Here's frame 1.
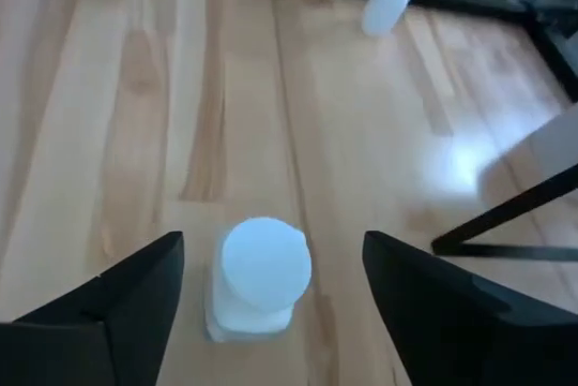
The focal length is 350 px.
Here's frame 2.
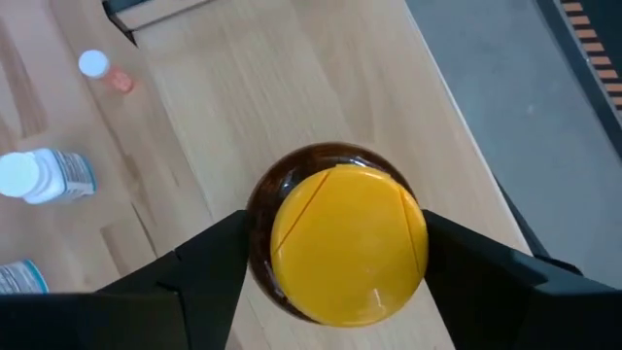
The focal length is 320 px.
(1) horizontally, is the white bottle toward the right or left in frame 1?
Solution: right
